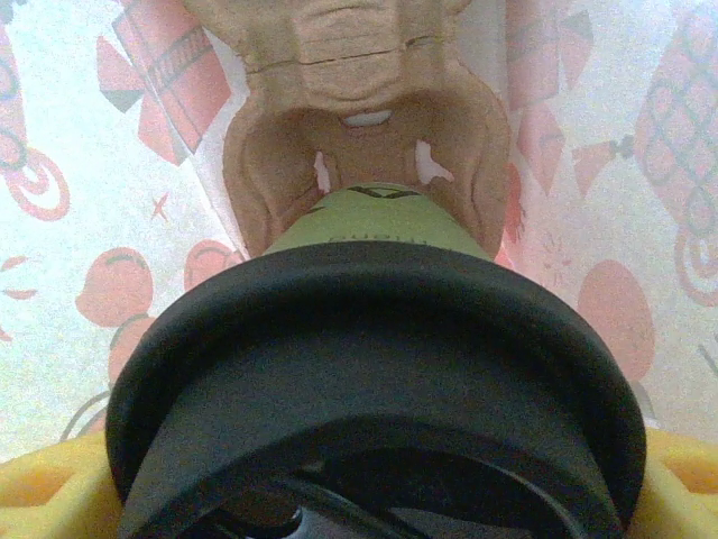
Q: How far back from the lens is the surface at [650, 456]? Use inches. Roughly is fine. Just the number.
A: 3
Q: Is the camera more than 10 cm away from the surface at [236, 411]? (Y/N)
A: N
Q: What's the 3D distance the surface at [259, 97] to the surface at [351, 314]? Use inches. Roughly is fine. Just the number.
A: 5
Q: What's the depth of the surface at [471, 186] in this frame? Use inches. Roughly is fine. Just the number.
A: 7
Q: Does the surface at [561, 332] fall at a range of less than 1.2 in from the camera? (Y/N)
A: N
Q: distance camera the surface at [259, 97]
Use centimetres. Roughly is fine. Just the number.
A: 16
